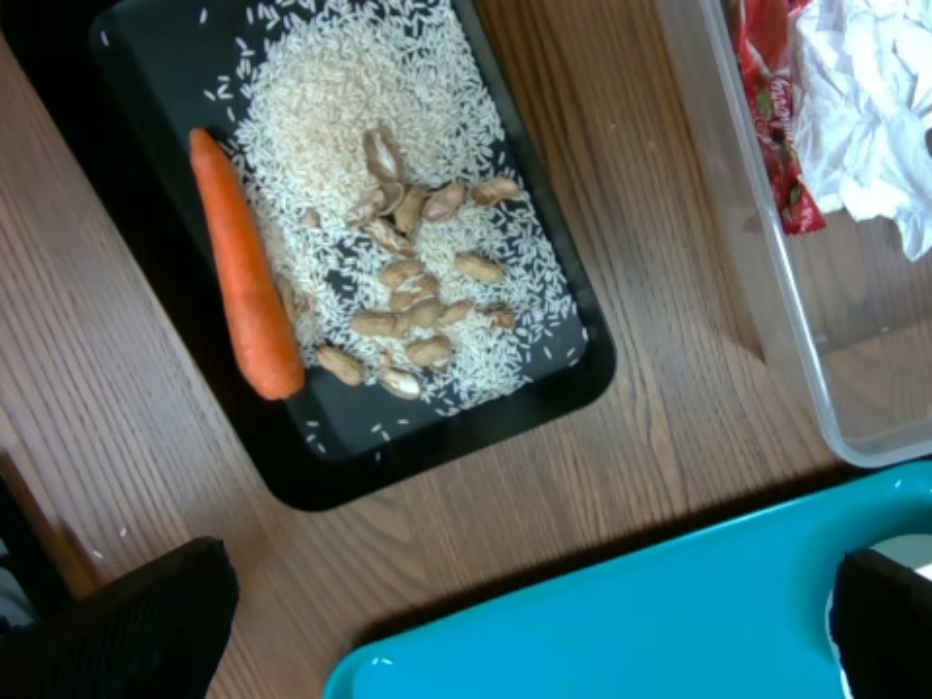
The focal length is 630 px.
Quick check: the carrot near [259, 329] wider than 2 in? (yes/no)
no

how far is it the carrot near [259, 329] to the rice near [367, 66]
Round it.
It's about 14 cm.

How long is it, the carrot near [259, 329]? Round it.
My estimate is 13 cm.

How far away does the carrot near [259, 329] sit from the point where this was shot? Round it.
Around 31 cm.

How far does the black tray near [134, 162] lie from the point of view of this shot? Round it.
30 cm, roughly.

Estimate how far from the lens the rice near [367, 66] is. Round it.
Around 30 cm.

